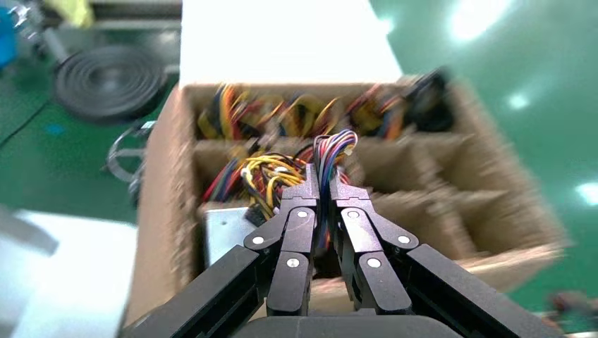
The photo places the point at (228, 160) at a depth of 324 mm.
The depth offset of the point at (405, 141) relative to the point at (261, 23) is -320 mm.
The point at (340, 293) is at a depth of 261 mm.
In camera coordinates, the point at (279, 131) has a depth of 353 mm.
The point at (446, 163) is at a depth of 423 mm.
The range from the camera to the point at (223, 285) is 83 mm.
